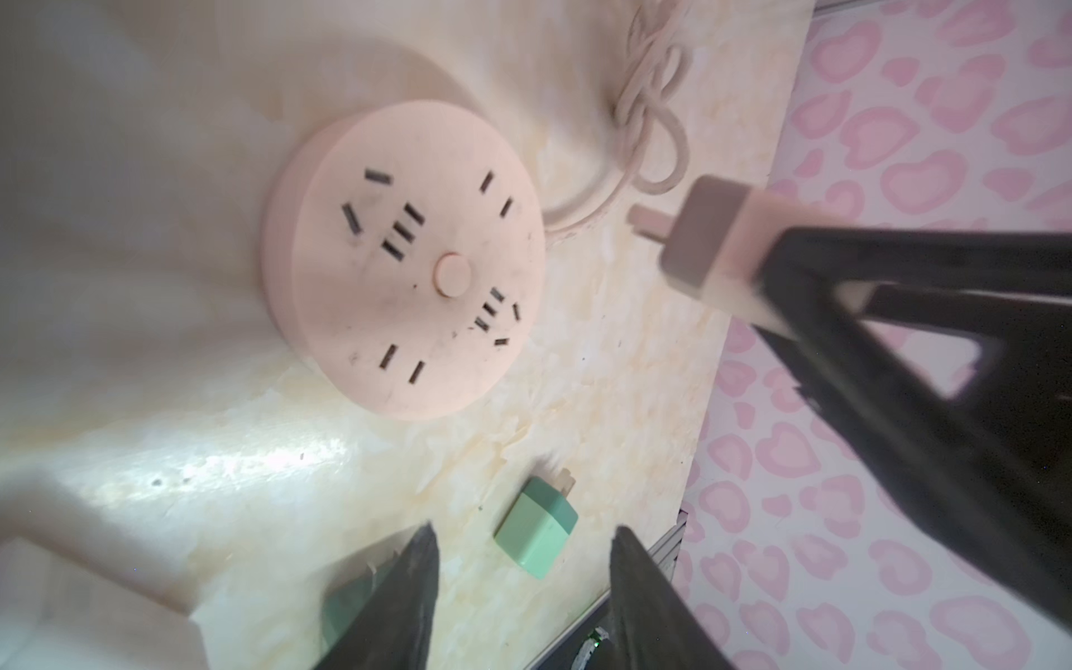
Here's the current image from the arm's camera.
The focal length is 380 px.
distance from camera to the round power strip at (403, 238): 11 centimetres.
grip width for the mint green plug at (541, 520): 4 centimetres.
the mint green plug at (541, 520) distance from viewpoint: 23 centimetres.
